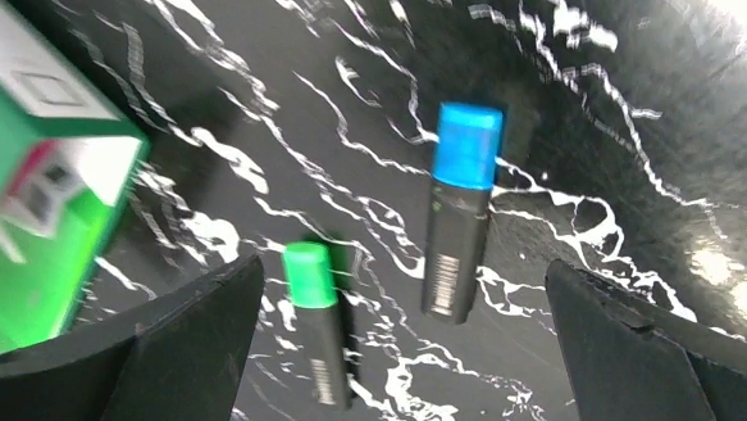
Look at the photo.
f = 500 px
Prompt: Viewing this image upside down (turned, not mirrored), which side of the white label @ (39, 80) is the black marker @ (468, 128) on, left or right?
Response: Left.

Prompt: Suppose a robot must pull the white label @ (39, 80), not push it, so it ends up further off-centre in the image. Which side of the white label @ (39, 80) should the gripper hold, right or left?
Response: Left.

